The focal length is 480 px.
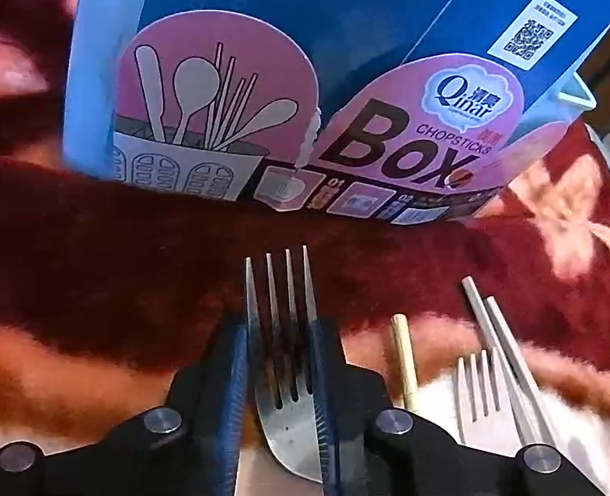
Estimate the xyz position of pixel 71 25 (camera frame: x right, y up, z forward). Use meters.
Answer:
(-0.093, 0.087, 0.160)

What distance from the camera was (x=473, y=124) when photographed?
0.442ft

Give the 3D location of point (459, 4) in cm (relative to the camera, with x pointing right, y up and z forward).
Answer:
(3.7, 5.6, 9.8)

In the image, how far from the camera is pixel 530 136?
0.502 feet

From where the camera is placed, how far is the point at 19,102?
0.467 feet

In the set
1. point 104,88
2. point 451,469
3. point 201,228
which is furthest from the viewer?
point 201,228

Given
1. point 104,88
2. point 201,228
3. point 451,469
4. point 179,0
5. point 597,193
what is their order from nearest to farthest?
point 451,469
point 179,0
point 104,88
point 201,228
point 597,193

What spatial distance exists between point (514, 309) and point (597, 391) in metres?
0.066

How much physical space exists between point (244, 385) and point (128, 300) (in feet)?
0.143

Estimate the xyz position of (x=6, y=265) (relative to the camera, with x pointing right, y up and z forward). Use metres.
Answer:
(-0.076, -0.006, 0.106)

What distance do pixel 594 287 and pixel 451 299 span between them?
121 millimetres

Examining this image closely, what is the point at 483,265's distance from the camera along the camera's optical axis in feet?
0.633

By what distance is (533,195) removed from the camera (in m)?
0.285

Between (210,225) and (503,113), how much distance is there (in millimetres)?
96

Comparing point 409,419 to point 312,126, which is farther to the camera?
point 312,126

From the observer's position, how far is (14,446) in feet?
0.215

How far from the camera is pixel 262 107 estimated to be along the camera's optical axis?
11.6 centimetres

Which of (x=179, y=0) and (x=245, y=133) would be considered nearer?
(x=179, y=0)

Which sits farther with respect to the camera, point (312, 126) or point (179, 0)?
point (312, 126)

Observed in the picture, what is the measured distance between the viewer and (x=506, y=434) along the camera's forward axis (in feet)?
0.499

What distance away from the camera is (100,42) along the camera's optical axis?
101 mm

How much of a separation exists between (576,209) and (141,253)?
300 mm

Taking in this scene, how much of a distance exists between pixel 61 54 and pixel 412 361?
16.5 centimetres
